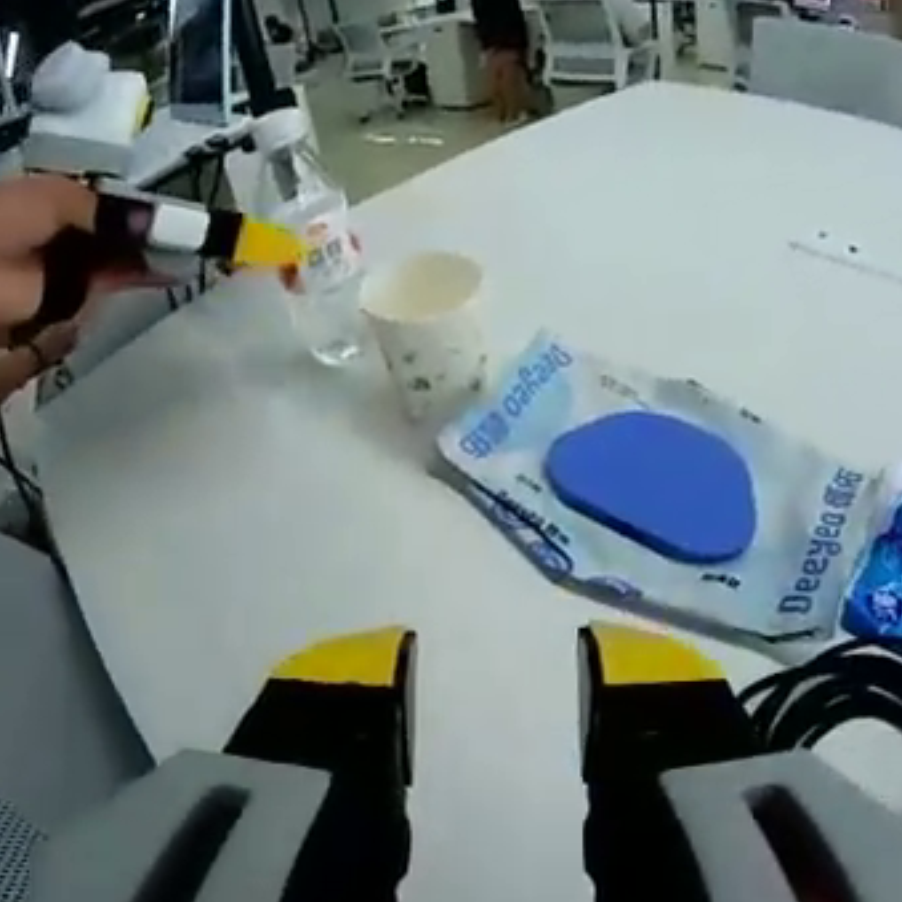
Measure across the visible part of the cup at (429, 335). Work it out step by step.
Actual size ≈ 5.3 cm
Opposite edges: (383, 353), (478, 318)
Size in the image = sqrt((478 - 383)^2 + (353 - 318)^2) = 101 px
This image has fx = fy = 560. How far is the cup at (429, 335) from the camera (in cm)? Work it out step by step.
Distance from the camera = focal length * actual size / size in the image = 560 * 5.3 / 101 = 29.4 cm
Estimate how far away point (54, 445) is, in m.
0.367
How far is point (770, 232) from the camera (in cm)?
45.0
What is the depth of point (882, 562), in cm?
19.5
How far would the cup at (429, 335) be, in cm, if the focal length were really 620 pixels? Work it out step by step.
Distance from the camera = focal length * actual size / size in the image = 620 * 5.3 / 101 = 32.5 cm
